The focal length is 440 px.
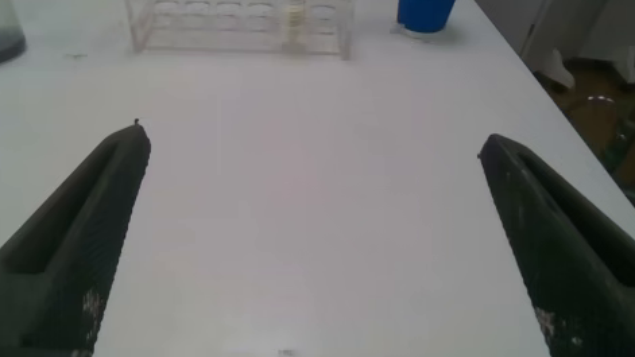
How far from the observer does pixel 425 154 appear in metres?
0.373

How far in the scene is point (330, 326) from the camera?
0.258 m

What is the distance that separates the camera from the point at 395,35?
52.9 cm

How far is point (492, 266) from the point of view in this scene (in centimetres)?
29.8

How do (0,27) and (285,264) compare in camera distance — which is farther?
(0,27)

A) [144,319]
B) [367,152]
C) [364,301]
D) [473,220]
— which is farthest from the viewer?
[367,152]

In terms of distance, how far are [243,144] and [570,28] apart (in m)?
1.792

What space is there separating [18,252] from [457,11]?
2.031ft

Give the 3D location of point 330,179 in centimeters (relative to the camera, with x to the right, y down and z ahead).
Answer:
(1.0, 0.1, 34.3)

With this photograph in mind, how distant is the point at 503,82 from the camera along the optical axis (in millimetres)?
466

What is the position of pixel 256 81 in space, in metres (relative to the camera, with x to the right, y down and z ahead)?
(-0.062, -0.098, 0.436)

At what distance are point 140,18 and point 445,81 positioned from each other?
32.8 cm

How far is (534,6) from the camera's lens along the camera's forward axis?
1539 mm

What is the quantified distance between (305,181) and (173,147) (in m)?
0.115

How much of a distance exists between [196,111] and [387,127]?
17.4 centimetres

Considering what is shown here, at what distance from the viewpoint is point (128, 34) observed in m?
0.488

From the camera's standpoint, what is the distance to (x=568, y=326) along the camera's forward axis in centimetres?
9.0

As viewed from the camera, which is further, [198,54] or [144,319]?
[198,54]

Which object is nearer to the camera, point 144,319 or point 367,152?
point 144,319

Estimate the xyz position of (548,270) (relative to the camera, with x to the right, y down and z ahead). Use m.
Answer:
(0.048, 0.019, 0.097)

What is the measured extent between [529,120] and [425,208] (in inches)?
6.50

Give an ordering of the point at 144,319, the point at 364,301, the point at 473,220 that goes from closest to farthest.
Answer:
the point at 144,319 < the point at 364,301 < the point at 473,220

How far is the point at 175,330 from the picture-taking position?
0.246 meters
